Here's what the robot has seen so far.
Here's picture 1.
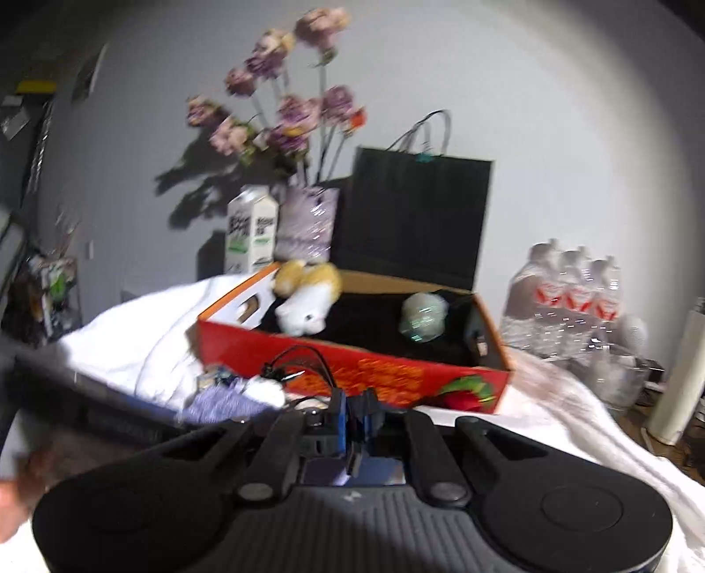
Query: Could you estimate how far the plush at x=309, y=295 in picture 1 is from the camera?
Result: approx. 427mm
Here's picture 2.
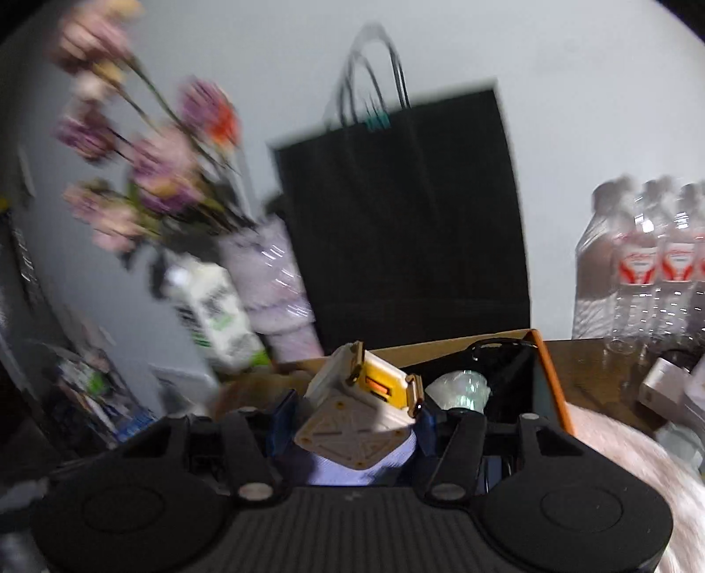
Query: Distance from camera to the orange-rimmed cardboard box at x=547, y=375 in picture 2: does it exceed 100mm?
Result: yes
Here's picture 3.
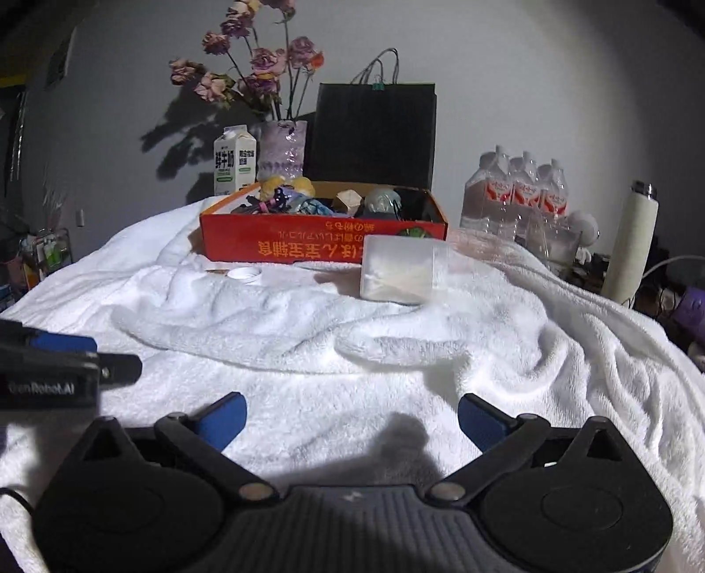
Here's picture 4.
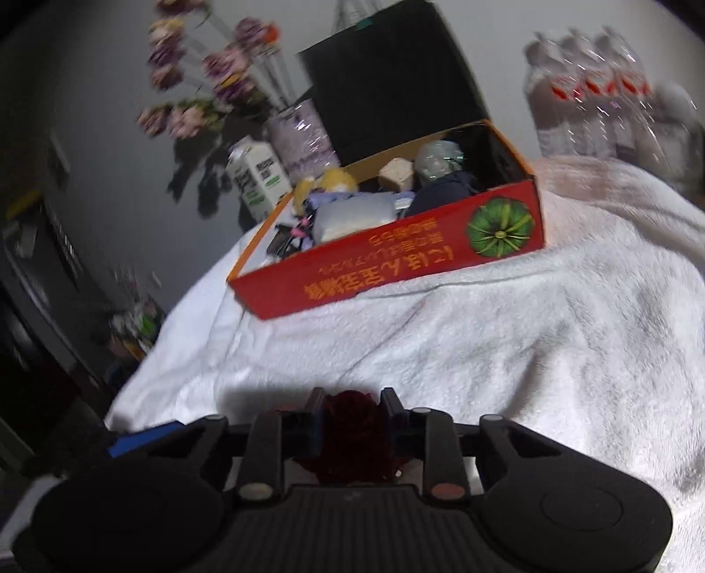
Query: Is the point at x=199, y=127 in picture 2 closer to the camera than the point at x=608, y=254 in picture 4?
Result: no
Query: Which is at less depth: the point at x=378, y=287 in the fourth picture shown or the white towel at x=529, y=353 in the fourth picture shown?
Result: the white towel at x=529, y=353 in the fourth picture shown
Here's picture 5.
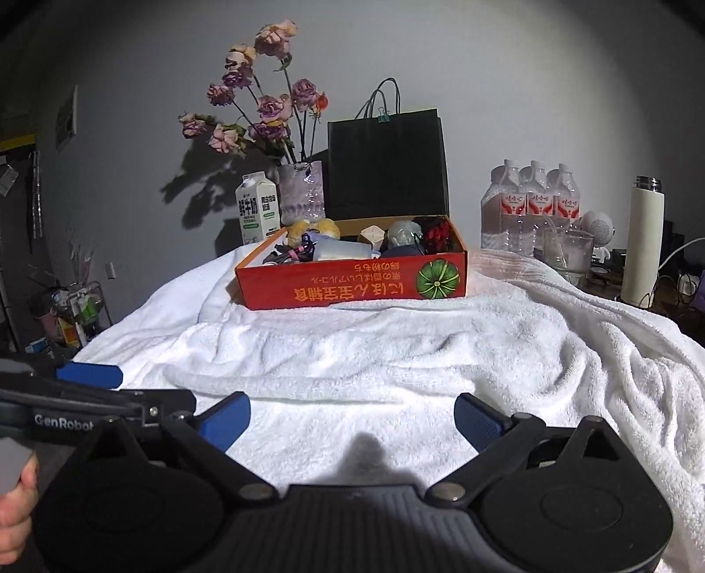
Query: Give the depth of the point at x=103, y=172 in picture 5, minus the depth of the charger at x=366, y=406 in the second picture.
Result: 994mm
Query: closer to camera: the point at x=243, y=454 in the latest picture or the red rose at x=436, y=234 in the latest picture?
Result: the point at x=243, y=454 in the latest picture
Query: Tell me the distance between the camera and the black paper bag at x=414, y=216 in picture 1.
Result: approx. 526mm
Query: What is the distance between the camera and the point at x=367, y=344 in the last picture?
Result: approx. 325mm
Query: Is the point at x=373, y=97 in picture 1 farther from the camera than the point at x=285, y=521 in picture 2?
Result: yes
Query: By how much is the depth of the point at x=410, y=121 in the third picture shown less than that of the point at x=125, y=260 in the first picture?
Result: 498mm
